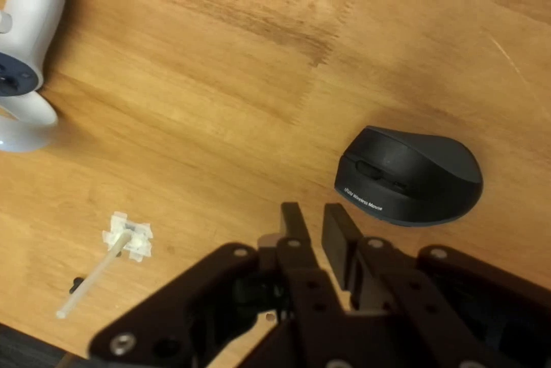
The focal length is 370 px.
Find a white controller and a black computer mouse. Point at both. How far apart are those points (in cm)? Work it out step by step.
White controller: at (23, 51), depth: about 27.2 cm
Black computer mouse: at (416, 179), depth: about 25.4 cm
Difference in the image plane: about 29.3 cm
Depth difference = 27.2 - 25.4 = 1.8 cm
Total distance = sqrt(difference in the image plane^2 + depth difference^2) = sqrt(29.3^2 + 1.8^2) = 29.4 cm
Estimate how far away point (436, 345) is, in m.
0.074
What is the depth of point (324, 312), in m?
0.087
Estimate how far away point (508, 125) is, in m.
0.270
